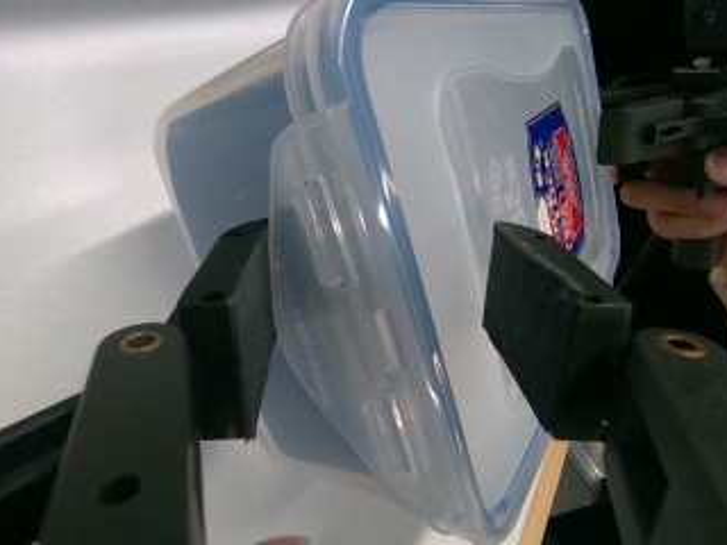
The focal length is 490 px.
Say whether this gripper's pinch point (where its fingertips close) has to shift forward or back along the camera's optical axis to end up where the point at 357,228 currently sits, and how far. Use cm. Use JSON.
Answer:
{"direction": "back", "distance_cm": 2.5}

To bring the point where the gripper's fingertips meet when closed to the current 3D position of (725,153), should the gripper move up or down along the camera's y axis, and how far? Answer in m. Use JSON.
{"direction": "up", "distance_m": 0.058}

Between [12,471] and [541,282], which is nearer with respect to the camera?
[12,471]

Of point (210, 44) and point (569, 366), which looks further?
point (210, 44)

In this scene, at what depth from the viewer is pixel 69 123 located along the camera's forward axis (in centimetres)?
15.2

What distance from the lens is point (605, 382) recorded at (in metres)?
0.08

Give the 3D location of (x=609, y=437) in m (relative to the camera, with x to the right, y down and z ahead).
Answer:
(0.038, 0.025, 0.077)

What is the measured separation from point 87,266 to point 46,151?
0.127 feet

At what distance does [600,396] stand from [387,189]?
0.161 feet

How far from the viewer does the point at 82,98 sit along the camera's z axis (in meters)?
0.16

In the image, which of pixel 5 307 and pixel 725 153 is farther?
pixel 725 153

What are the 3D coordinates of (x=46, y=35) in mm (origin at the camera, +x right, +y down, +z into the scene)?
(-105, -78, 159)

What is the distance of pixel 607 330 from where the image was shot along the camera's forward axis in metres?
0.08

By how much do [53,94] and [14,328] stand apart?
0.08m

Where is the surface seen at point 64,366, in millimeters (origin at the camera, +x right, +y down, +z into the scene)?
(-76, 24, 123)

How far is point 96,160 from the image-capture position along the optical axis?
0.15m

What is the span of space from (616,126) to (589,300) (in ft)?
0.54

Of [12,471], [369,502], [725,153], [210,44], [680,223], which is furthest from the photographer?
[680,223]

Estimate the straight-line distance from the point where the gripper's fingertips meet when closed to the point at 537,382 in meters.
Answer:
0.04

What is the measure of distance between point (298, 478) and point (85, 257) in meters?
0.09

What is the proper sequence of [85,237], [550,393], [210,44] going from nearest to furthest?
[550,393] → [85,237] → [210,44]

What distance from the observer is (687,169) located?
26.9 cm

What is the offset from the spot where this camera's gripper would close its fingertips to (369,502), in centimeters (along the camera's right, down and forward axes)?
(-0.5, 7.5, 5.3)

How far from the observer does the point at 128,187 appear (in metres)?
0.16

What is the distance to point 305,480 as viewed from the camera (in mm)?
153

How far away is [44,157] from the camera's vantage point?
0.14m

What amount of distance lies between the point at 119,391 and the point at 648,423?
0.07 metres
